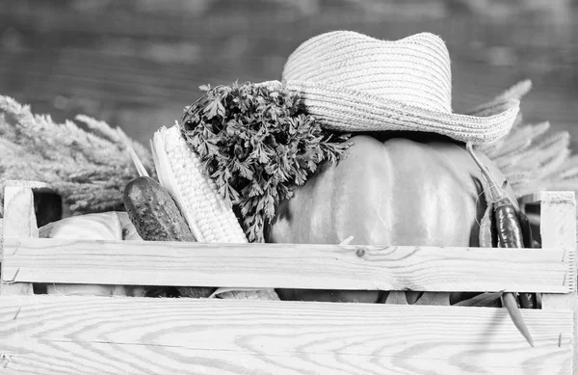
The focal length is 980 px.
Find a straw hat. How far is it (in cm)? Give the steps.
Position in the image: (385, 87)
Edge pixels: (287, 62), (514, 118)
Size in pixels = √((514 − 287)² + (118 − 62)²) = 234 px
Actual size ≈ 24.9 cm
Depth = focal length × actual size ÷ size in pixels = 980 × 24.9 ÷ 234 = 104.3 cm
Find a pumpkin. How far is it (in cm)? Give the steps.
Position in the image: (386, 201)
Edge pixels: (267, 236), (496, 169)
Size in pixels = √((496 − 267)² + (236 − 169)²) = 239 px
Actual size ≈ 23.7 cm
Depth = focal length × actual size ÷ size in pixels = 980 × 23.7 ÷ 239 = 97.2 cm
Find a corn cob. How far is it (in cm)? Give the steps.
Position in the image: (197, 200)
Edge pixels: (159, 129), (253, 299)
Size in pixels = √((253 − 159)² + (299 − 129)²) = 194 px
Actual size ≈ 19.5 cm
Depth = focal length × actual size ÷ size in pixels = 980 × 19.5 ÷ 194 = 98.5 cm
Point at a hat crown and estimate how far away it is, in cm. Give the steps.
Position in the image: (378, 67)
Edge pixels: (289, 56), (451, 77)
Size in pixels = √((451 − 289)² + (77 − 56)²) = 163 px
Actual size ≈ 17.5 cm
Depth = focal length × actual size ÷ size in pixels = 980 × 17.5 ÷ 163 = 105.2 cm
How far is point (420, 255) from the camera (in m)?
0.890
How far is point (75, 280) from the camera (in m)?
0.907
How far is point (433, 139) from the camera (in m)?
1.034
